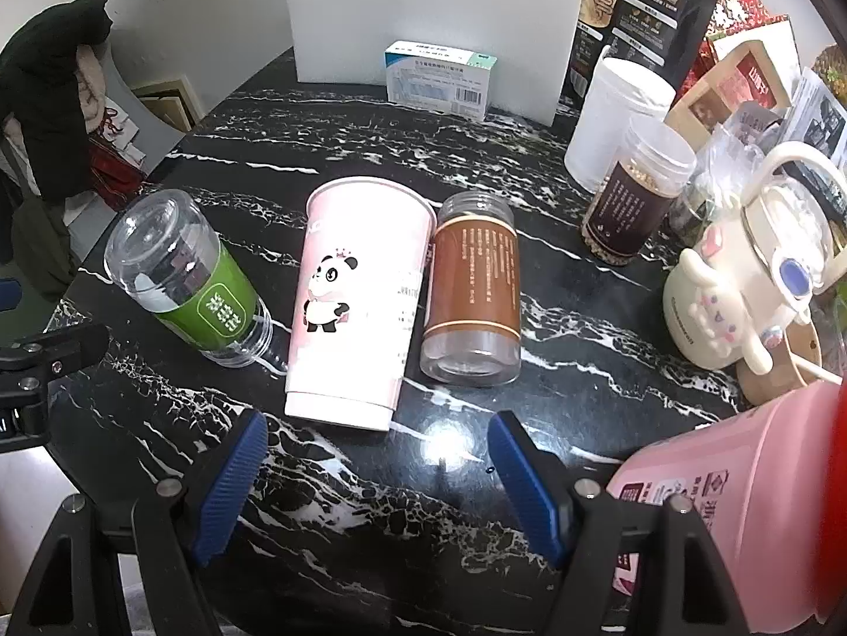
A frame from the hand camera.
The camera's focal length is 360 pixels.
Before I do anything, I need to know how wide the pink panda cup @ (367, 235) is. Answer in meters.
Approximately 0.067 m.
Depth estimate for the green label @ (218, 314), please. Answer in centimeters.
Approximately 19.1 cm.
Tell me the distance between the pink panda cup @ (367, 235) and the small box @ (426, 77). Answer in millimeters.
Approximately 268 mm.
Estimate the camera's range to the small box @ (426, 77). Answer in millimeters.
Approximately 334 mm.
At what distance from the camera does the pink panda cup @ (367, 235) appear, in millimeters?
Approximately 195 mm.
